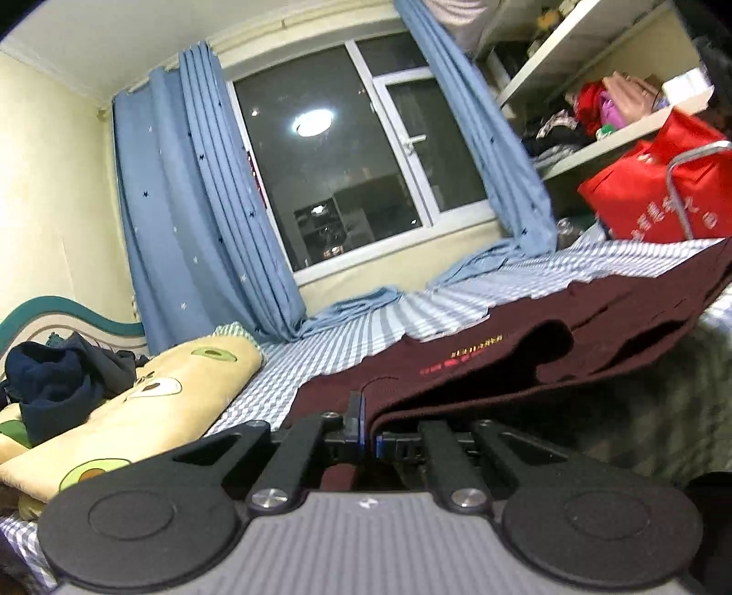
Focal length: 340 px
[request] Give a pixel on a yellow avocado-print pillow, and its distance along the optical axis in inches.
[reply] (151, 412), 20.3 inches
